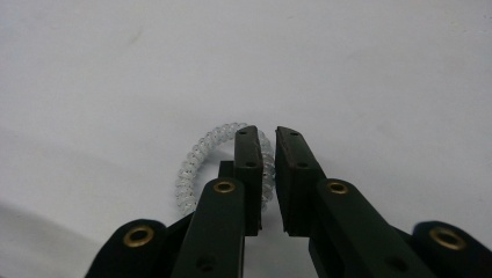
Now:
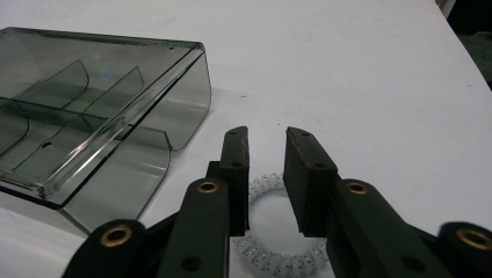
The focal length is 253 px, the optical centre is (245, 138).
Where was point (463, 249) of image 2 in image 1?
on the gripper
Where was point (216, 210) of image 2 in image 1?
on the gripper
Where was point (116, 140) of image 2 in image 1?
out of view
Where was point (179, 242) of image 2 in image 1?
on the gripper
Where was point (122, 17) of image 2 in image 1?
[50, 18]
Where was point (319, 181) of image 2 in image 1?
on the gripper
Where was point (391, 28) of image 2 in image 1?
out of view
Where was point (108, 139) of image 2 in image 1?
out of view
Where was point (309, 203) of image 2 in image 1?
on the gripper
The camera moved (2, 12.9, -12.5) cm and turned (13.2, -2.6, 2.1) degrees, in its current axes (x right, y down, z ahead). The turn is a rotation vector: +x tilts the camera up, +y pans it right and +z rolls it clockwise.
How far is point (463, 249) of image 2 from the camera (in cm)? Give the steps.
In image 1: it moves with the camera, so can't triangulate
Depth by eye: about 5.1 cm
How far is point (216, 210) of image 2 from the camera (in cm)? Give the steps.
In image 1: it moves with the camera, so can't triangulate
Depth by eye: about 6.1 cm
